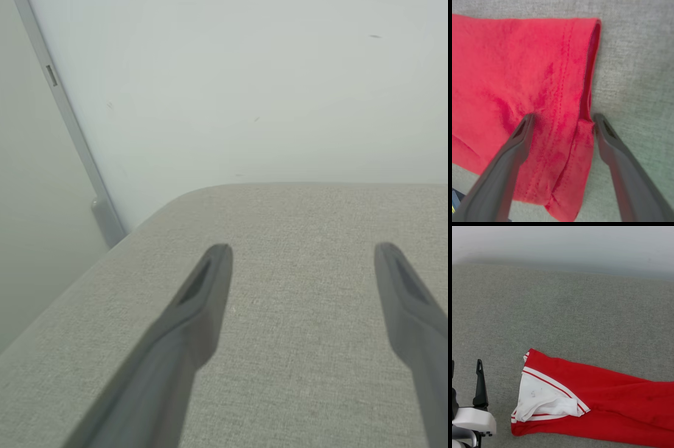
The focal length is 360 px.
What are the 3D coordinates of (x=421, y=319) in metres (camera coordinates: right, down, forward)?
(0.041, 0.021, 0.068)

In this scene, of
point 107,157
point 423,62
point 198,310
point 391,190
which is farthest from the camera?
point 107,157

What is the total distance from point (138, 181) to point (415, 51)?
0.642m

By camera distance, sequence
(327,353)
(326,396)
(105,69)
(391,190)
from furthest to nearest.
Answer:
(105,69)
(391,190)
(327,353)
(326,396)

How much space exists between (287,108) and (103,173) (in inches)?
19.52

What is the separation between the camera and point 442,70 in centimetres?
47.7

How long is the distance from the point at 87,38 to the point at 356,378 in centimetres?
75.9

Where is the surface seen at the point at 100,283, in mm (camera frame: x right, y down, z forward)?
(-123, 61, 408)

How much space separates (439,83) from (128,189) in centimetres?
70.9

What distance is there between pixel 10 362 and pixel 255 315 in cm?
21.7

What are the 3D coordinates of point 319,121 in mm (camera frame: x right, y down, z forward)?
(165, -180, 613)

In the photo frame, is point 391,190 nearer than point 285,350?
No

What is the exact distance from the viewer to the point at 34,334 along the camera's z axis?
37.2 centimetres

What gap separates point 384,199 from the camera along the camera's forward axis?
39.9 centimetres

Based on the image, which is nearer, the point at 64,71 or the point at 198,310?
the point at 198,310

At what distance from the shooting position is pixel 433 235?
0.313 metres

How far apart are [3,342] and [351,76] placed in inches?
31.09

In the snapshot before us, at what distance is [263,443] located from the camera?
0.205 meters

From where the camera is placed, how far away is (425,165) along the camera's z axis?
0.558 m

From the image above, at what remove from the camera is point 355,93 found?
1.828ft

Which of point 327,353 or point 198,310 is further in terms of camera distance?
point 327,353

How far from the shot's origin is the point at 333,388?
0.709ft

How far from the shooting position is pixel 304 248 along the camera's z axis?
34.9cm
